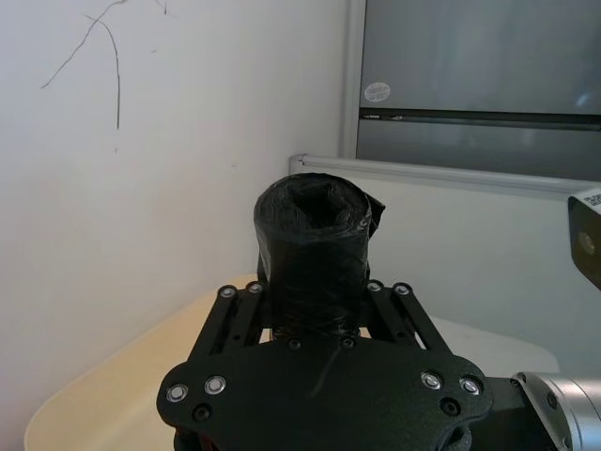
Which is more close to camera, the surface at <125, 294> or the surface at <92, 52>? surface at <92, 52>
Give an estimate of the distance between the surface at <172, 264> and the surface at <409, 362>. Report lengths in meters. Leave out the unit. 0.47
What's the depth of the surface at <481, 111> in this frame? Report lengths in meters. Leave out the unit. 0.91
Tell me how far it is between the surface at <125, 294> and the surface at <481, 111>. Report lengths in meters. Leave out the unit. 0.89
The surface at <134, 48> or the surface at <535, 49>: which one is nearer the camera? surface at <134, 48>
